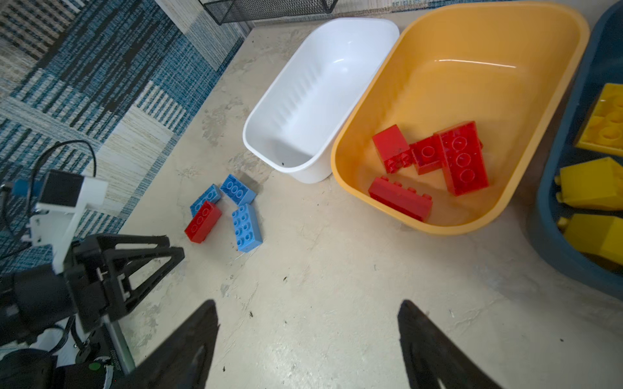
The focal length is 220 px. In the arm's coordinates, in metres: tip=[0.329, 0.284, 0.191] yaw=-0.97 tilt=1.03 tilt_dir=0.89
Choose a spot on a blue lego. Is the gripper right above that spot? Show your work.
Blue lego: at (211, 196)
Where the gripper would land: (375, 318)
Error right in the image ≈ -0.272 m
Error up in the image ≈ 0.191 m
Image right, in the arm's axes = (cos(yaw), sin(yaw)) = (cos(-0.97), sin(-0.97)) = (0.565, -0.825)
Image up, in the arm's axes = (-sin(yaw), cos(yaw)) = (0.825, 0.565)
Move = error right * image right + error up * image up = -0.272 * (0.565, -0.825) + 0.191 * (0.825, 0.565) = (0.004, 0.332) m
New position = tip + move = (0.329, 0.284) + (0.004, 0.332) = (0.333, 0.616) m
Distance to move = sqrt(0.004^2 + 0.332^2) = 0.332 m
Lined up (within 0.02 m)? 0.332 >= 0.02, so no
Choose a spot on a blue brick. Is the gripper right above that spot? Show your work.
Blue brick: at (245, 219)
Where the gripper would land: (375, 318)
Error right in the image ≈ -0.170 m
Error up in the image ≈ 0.125 m
Image right, in the arm's axes = (cos(yaw), sin(yaw)) = (cos(-0.97), sin(-0.97)) = (0.565, -0.825)
Image up, in the arm's axes = (-sin(yaw), cos(yaw)) = (0.825, 0.565)
Move = error right * image right + error up * image up = -0.170 * (0.565, -0.825) + 0.125 * (0.825, 0.565) = (0.007, 0.211) m
New position = tip + move = (0.329, 0.284) + (0.007, 0.211) = (0.336, 0.495) m
Distance to move = sqrt(0.007^2 + 0.211^2) = 0.211 m
Lined up (within 0.02 m)? 0.211 >= 0.02, so no
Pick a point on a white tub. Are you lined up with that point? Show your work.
White tub: at (301, 111)
Where the gripper would land: (375, 318)
Error right in the image ≈ -0.081 m
Error up in the image ≈ 0.310 m
Image right, in the arm's axes = (cos(yaw), sin(yaw)) = (cos(-0.97), sin(-0.97)) = (0.565, -0.825)
Image up, in the arm's axes = (-sin(yaw), cos(yaw)) = (0.825, 0.565)
Move = error right * image right + error up * image up = -0.081 * (0.565, -0.825) + 0.310 * (0.825, 0.565) = (0.210, 0.242) m
New position = tip + move = (0.329, 0.284) + (0.210, 0.242) = (0.539, 0.526) m
Distance to move = sqrt(0.210^2 + 0.242^2) = 0.320 m
Lined up (within 0.02 m)? 0.320 >= 0.02, so no
